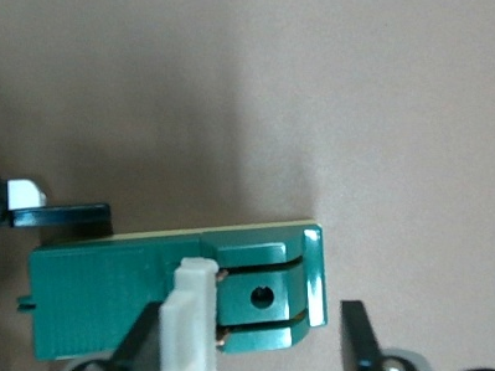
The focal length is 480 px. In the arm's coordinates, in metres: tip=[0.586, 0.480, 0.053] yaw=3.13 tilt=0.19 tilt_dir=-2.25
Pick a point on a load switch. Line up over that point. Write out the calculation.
Load switch: pixel (133, 293)
Going straight down, the gripper lands at: (251, 317)
Offset right in the picture ~ -0.046 m
Offset up in the picture ~ 0.006 m
Picture right, in the arm's axes = (cos(yaw), sin(yaw)) = (cos(3.13), sin(3.13)) = (-1.000, 0.012)
Picture up, in the arm's axes = (-sin(yaw), cos(yaw)) = (-0.012, -1.000)
Move = offset right * picture right + offset up * picture up = -0.046 * (-1.000, 0.012) + 0.006 * (-0.012, -1.000) = (0.046, -0.007) m
Goal = tip + move = (0.586, 0.480) + (0.046, -0.007) = (0.632, 0.473) m
Length of the move = sqrt(0.046**2 + (-0.007)**2) = 0.047 m
Lined up before the move (within 0.02 m)? 0.047 >= 0.02, so no
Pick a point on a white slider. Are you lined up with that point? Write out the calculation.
White slider: pixel (191, 336)
Going straight down, the gripper lands at: (251, 317)
Offset right in the picture ~ -0.020 m
Offset up in the picture ~ 0.005 m, after correcting for the viewing angle (in raw pixels, the point is below the landing spot)
Picture right, in the arm's axes = (cos(yaw), sin(yaw)) = (cos(3.13), sin(3.13)) = (-1.000, 0.012)
Picture up, in the arm's axes = (-sin(yaw), cos(yaw)) = (-0.012, -1.000)
Move = offset right * picture right + offset up * picture up = -0.020 * (-1.000, 0.012) + 0.005 * (-0.012, -1.000) = (0.020, -0.005) m
Goal = tip + move = (0.586, 0.480) + (0.020, -0.005) = (0.606, 0.475) m
Length of the move = sqrt(0.020**2 + (-0.005)**2) = 0.021 m
Lined up (within 0.02 m)? 0.021 >= 0.02, so no
